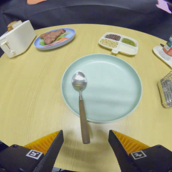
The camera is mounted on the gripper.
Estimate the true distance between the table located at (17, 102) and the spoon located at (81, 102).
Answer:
~19.8 centimetres
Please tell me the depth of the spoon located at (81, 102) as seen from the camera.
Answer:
~19.1 centimetres
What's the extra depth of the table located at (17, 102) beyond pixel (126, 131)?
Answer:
~4.3 centimetres
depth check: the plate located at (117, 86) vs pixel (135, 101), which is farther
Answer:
the plate located at (117, 86)
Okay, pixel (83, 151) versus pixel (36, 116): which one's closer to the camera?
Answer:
pixel (83, 151)
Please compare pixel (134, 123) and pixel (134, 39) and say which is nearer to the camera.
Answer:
pixel (134, 123)
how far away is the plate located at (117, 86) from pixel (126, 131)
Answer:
~13.4 centimetres
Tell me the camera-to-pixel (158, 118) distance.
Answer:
~18.1 centimetres
